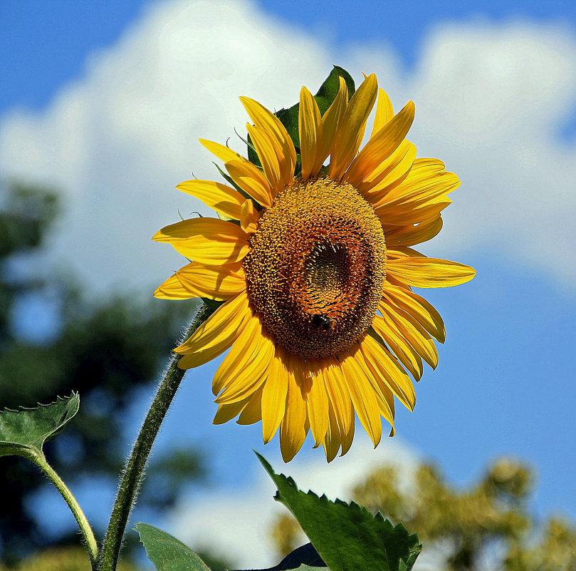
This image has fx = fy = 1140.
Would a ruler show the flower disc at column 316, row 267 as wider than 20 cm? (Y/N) N.
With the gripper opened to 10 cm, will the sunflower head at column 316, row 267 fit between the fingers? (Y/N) N.
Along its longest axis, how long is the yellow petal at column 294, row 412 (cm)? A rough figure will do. Roughly 6 cm.
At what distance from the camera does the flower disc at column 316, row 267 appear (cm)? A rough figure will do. Roughly 66 cm.
